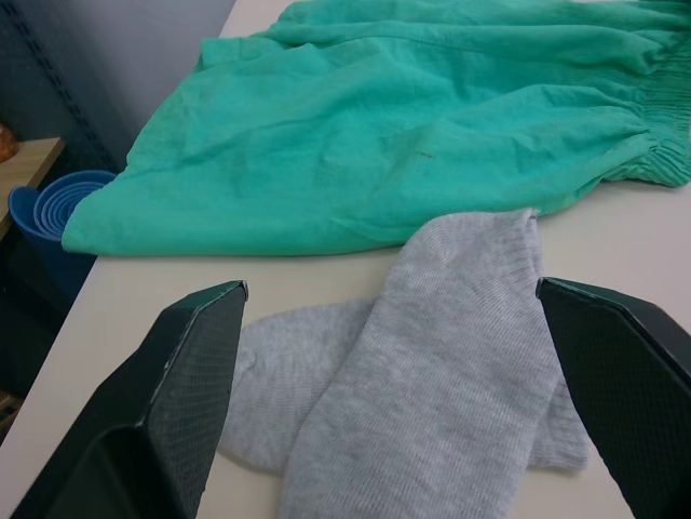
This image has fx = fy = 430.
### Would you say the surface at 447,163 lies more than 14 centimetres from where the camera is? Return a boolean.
True

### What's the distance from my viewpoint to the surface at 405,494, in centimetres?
The surface at 405,494 appears at a camera distance of 13.8 centimetres.

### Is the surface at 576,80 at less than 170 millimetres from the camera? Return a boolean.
False

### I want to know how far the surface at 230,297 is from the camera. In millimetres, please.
The surface at 230,297 sits 90 millimetres from the camera.

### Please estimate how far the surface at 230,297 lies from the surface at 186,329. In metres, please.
distance from the surface at 230,297 to the surface at 186,329 is roughly 0.021 metres

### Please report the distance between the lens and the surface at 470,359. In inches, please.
The camera sees the surface at 470,359 at a depth of 6.7 inches.

